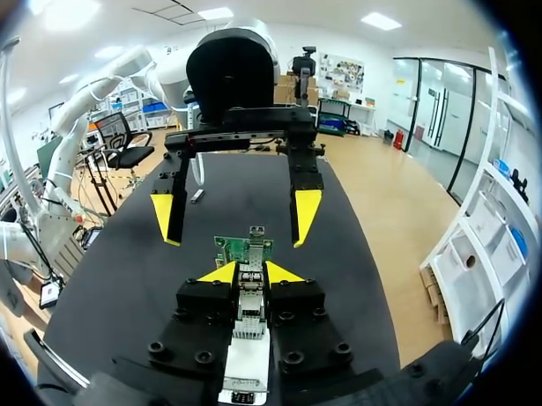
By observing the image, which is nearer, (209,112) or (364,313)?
(209,112)

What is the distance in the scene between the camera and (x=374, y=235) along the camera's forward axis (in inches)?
54.08

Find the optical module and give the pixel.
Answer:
(249, 306)

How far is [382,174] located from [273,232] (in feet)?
7.91

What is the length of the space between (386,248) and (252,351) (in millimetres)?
1432

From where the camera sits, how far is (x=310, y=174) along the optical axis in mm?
139

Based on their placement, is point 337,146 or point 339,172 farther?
point 337,146

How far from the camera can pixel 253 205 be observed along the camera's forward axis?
474 mm

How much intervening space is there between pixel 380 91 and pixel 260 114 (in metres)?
4.70

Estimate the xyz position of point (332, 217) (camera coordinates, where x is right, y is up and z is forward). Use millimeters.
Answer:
(153, -37, 443)

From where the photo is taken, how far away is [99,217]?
1.29 metres

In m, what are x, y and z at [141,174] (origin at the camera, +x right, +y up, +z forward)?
(-1.717, 0.367, 2.031)

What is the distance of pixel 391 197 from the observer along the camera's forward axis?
5.913 feet

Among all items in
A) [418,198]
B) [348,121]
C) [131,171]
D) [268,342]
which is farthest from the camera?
[348,121]

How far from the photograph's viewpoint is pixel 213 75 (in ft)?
0.37

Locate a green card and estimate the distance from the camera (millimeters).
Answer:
(243, 249), 195 millimeters

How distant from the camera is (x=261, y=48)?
0.317 ft

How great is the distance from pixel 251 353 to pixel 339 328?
0.14 m

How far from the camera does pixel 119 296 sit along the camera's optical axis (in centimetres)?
23.2
